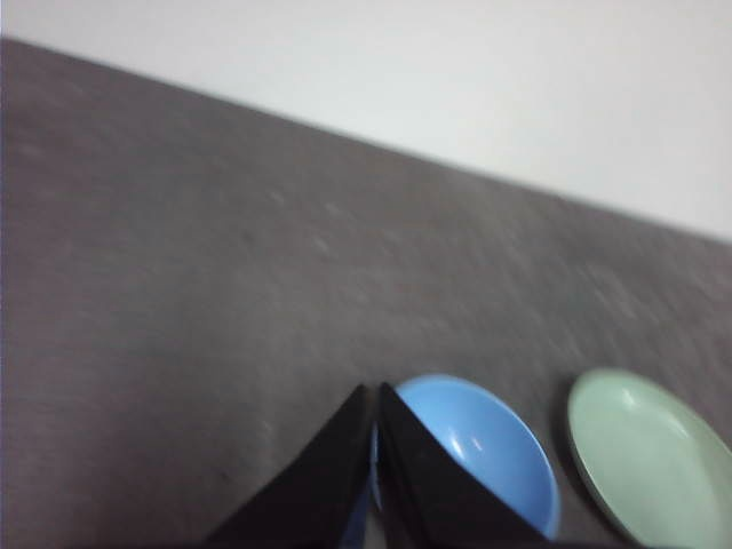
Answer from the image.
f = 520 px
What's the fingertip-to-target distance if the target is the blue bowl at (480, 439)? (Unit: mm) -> Approx. 311 mm
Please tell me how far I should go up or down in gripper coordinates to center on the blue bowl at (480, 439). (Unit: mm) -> Down 192 mm
